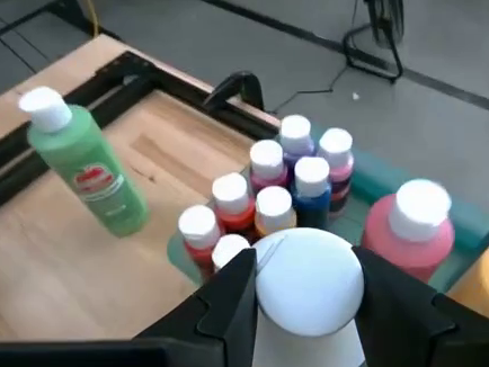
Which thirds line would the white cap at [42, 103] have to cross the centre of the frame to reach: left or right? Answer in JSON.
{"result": "right"}
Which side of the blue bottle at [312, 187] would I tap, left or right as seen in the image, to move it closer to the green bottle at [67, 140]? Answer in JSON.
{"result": "right"}
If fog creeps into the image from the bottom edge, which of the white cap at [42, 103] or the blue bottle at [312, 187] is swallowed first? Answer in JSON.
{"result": "the blue bottle"}
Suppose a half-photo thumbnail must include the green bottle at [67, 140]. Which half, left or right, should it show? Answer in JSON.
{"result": "left"}
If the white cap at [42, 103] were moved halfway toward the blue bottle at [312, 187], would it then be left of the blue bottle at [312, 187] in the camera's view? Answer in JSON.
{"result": "yes"}
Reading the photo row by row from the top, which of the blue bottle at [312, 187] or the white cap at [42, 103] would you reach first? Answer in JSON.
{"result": "the white cap"}
